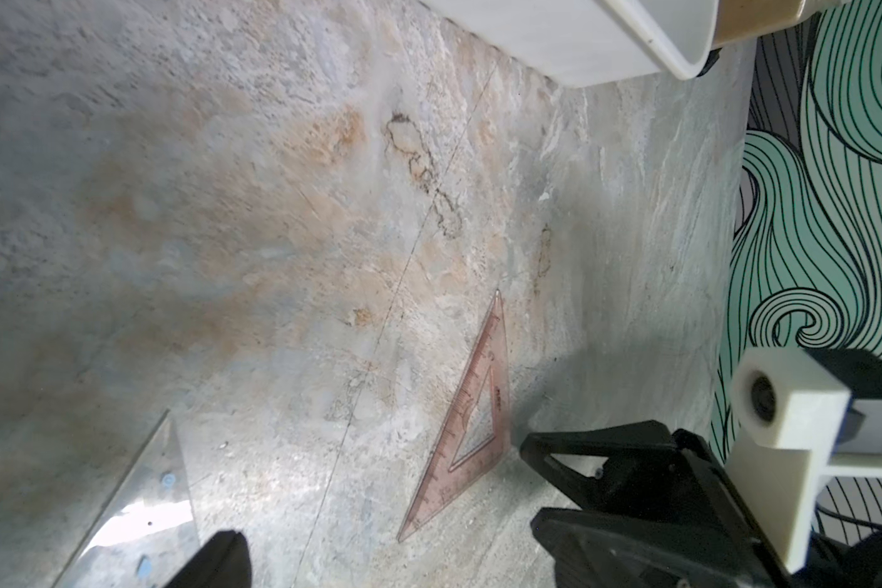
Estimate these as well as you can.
measured depth of the white storage box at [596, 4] ... 0.140 m.
lateral correction for the white storage box ... Right.
lateral gap from the gripper to the pinkish-brown triangle ruler ... 0.023 m to the right.
approach-axis distance from the fingertips to the pinkish-brown triangle ruler ... 0.088 m.
